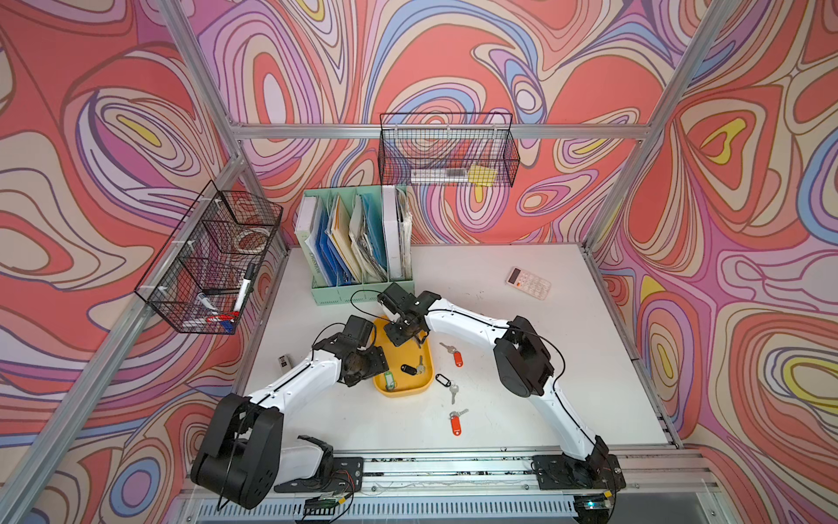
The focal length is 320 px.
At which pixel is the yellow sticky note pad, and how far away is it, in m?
(478, 174), 0.931 m
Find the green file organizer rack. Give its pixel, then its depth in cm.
(355, 242), 93.7 cm
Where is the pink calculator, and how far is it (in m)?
(529, 283), 1.098 m
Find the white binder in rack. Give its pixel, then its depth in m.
(391, 232), 0.954 m
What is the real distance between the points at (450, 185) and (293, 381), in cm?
80.7
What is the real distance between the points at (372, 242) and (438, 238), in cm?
33.6
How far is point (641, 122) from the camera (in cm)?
91.1
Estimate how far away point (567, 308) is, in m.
1.050
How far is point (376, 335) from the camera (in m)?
0.756
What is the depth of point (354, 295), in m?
0.819
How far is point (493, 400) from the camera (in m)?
0.862
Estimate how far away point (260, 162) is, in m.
0.995
